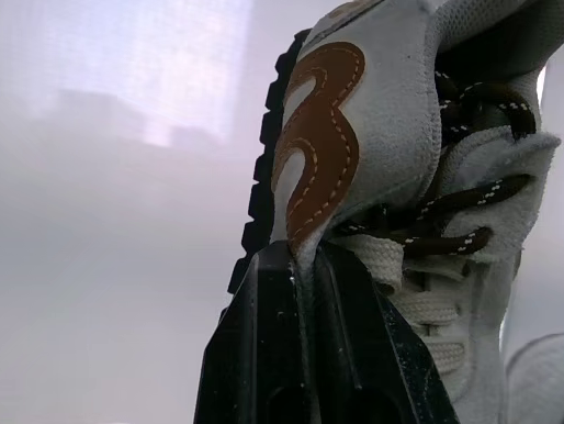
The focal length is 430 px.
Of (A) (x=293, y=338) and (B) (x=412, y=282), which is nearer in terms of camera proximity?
(A) (x=293, y=338)

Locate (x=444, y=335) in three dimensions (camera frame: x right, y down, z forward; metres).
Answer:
(0.038, 0.029, 0.102)

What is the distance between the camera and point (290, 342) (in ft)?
0.215

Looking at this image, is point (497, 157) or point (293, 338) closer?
point (293, 338)

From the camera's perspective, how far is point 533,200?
0.334 feet

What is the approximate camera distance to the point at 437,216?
0.314ft

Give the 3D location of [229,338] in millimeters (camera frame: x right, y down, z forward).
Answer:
(-8, 20, 67)

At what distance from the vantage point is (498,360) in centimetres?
11.2

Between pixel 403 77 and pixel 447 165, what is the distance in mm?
23

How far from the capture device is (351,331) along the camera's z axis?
2.63 inches

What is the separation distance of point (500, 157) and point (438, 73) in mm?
25

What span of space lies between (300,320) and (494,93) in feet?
0.245

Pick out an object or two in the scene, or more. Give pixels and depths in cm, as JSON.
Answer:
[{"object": "small grey shoe", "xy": [390, 143], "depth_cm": 9.0}]

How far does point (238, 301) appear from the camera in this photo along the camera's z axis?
73 millimetres

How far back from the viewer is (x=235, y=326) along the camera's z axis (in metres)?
0.069

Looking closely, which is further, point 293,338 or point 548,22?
point 548,22

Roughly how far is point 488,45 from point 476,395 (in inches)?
3.39

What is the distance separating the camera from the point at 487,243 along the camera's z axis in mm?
99
